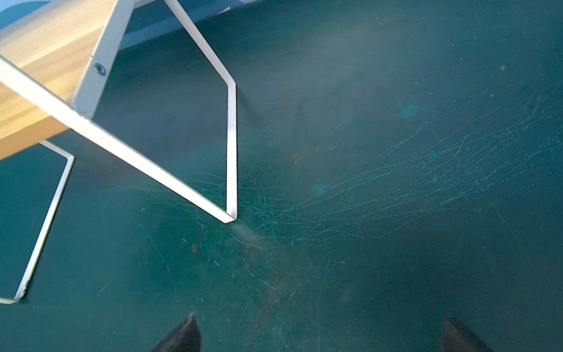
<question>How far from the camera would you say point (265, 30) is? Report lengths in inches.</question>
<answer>17.9 in</answer>
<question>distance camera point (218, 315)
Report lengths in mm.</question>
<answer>250 mm</answer>
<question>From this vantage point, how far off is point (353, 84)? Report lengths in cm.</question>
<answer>32.5 cm</answer>
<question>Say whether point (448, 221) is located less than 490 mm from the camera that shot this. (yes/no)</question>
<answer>Yes</answer>
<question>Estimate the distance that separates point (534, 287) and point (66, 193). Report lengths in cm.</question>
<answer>55.2 cm</answer>
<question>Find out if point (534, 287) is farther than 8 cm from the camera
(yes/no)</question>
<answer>Yes</answer>
